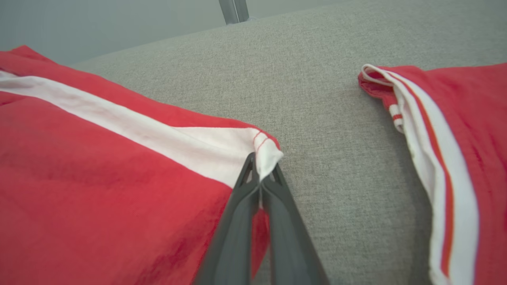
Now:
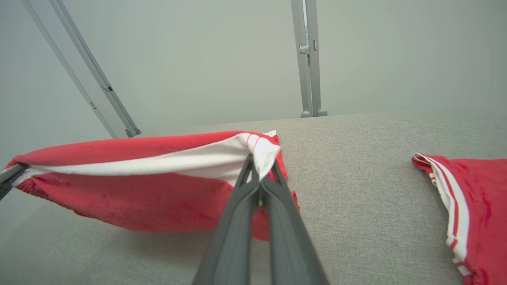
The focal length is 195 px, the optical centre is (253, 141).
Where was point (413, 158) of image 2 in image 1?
[361, 76]
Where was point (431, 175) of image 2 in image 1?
[393, 109]
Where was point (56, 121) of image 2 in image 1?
out of view
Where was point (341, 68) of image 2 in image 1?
out of view
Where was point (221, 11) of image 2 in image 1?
out of view
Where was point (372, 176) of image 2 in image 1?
[289, 121]
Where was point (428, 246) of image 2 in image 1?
[382, 270]
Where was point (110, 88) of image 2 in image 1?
out of view
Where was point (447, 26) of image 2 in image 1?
out of view
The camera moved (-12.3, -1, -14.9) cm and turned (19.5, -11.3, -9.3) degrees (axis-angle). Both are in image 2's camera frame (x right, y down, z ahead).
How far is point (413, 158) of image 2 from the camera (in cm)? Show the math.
Match in image 1: (361, 76)
Lens distortion: small
With the camera's turn undone = (361, 76) rotated by (-19.5, 11.3, 9.3) degrees = (417, 164)
Shift in y = 164 - 158 = 6 px, too small to triangulate
Depth by eye ≈ 29.2 cm
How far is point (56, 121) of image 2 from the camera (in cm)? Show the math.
Match in image 1: out of view, so can't triangulate
Depth by eye ≈ 78.9 cm
